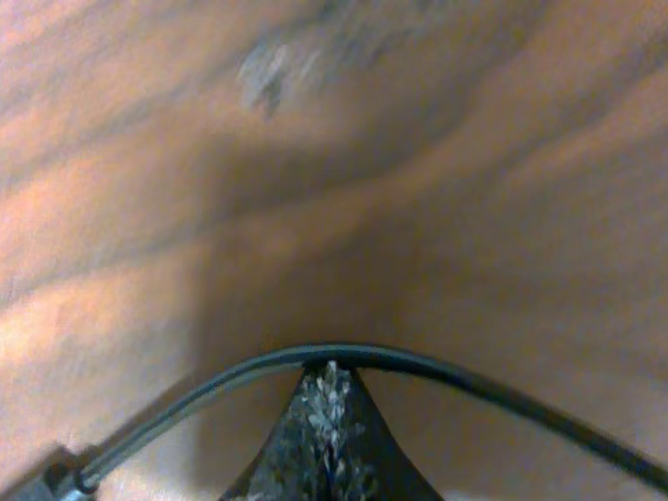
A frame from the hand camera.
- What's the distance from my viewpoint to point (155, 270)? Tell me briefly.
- 9.9 centimeters or so.
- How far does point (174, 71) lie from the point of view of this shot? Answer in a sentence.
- I'd estimate 9.9 centimeters.
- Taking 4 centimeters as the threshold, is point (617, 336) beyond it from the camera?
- Yes.
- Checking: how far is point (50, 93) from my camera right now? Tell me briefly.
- 10.1 centimeters or so.
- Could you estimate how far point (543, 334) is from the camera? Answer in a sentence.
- The camera is 9.3 centimeters from point (543, 334).
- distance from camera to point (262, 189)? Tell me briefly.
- Approximately 9.7 centimeters.
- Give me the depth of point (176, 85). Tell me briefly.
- Maybe 9.8 centimeters.
